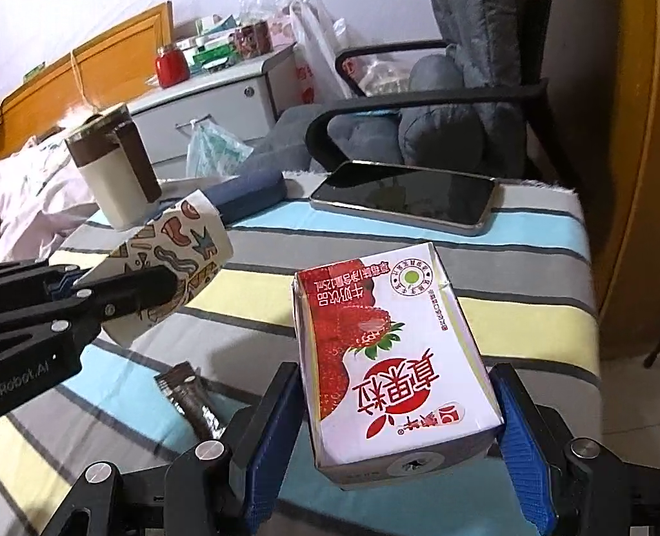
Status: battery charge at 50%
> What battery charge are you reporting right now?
My battery charge is at 50%.
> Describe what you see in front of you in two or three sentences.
I see a surface covered with a striped cloth, with a phone, a small wrapper and a brown-and-white cup-like container on it, and a carton with strawberries on it between two gripper jaws. Another robot gripper on the left holds something pale with a colourful printed pattern. Behind the surface are a dark office chair, a cluttered grey cabinet and part of a bed with a wooden headboard.
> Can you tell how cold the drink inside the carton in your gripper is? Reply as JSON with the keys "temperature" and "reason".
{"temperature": null, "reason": "I can't tell the temperature of the drink from a photo."}
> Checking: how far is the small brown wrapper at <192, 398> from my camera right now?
212 mm from the camera.
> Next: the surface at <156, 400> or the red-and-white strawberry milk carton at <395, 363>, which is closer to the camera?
Pretty sure it's the red-and-white strawberry milk carton at <395, 363>.
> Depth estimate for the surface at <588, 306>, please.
206 mm, roughly.
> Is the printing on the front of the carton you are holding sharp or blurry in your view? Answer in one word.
Sharp
